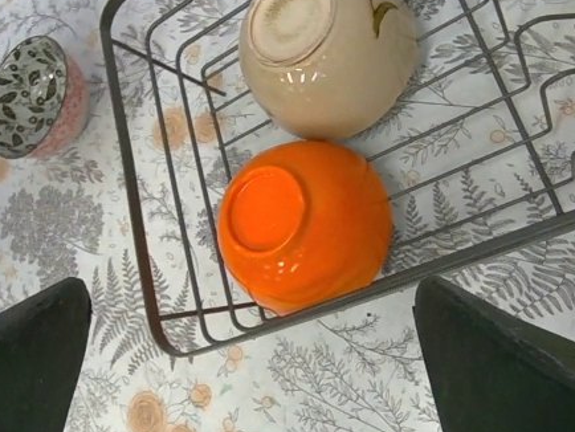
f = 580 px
If a hand at the photo's centre reaches for the dish rack located at column 500, row 170, does it go left or right?
right
Which side of centre would the dish rack located at column 500, row 170 appear on in a copy of this photo wrongly mirrored left-to-right twice, left or right?
right
